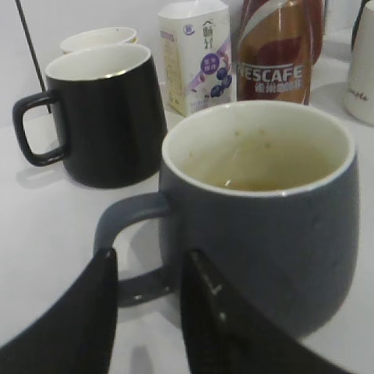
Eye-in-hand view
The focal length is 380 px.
**Question:** How far forward must the end effector still travel before its fingertips come level with the cup handle at (127, 248), in cm?
**Answer:** 10 cm.

**Question:** Does the cup handle at (127, 248) lie left or right of the jaws?
**Answer:** Left.

